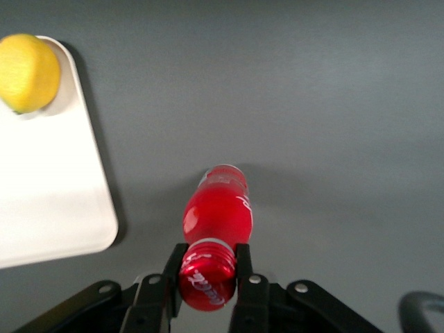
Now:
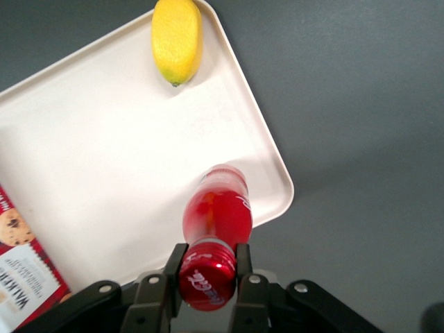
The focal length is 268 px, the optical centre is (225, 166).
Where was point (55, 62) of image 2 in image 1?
out of view
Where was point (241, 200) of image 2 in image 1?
moved
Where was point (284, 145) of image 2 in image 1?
[121, 189]
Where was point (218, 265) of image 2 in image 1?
moved
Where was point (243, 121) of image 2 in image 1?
[88, 158]
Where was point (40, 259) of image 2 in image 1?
out of view
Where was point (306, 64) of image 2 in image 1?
[153, 124]
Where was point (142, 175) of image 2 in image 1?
out of view
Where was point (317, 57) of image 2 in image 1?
[164, 120]
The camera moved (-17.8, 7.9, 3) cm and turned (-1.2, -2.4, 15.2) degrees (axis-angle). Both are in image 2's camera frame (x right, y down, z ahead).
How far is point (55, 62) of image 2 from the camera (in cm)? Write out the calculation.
In image 1: out of view, so can't triangulate
Depth ≈ 29.7 cm
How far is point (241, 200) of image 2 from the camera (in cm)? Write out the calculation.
In image 1: it moved, so can't triangulate
Depth ≈ 19.7 cm
